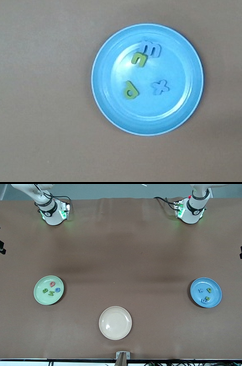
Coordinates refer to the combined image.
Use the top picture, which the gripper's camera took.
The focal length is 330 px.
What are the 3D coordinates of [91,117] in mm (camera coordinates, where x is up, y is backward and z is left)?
(-50, -625, 53)

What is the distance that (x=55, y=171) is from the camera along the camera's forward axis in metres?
0.647

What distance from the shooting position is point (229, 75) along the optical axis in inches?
22.90

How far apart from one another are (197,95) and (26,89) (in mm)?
321

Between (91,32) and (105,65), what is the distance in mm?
67

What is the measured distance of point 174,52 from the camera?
0.585m

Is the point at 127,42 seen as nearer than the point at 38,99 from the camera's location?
Yes

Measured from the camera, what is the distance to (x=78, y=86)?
622 mm

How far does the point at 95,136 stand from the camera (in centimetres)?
62.9

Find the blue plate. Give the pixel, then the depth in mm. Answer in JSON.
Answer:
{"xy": [177, 113], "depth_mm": 588}

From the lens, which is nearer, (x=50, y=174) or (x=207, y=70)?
(x=207, y=70)

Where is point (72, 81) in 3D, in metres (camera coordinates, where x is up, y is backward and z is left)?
(0.018, -0.622, 0.089)

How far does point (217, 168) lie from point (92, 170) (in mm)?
239

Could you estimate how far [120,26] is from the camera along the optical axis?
599 mm

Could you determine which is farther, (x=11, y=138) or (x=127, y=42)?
(x=11, y=138)

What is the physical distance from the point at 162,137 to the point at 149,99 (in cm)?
7.7

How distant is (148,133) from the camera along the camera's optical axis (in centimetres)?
59.0

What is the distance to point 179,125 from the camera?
0.578 m
